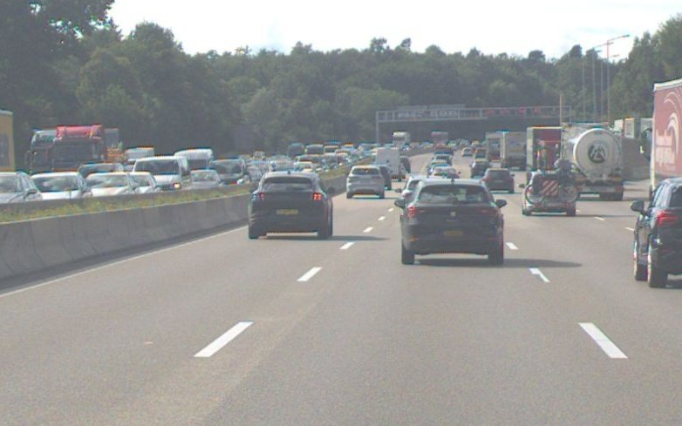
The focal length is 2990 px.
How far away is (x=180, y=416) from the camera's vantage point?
18799 mm

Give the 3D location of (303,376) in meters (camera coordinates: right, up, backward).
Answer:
(-0.29, -1.23, -22.67)

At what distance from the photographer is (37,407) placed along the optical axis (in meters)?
19.5

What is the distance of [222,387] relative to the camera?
2149cm

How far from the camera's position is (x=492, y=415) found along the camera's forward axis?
19.0 metres

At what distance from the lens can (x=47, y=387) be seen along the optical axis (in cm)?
2153

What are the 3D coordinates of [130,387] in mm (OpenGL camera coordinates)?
(-1510, -1243, -21545)

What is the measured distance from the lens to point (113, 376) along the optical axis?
2258 cm

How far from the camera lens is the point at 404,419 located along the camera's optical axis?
18.8 metres

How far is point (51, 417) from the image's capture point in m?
18.9

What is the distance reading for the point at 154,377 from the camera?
22.7 m
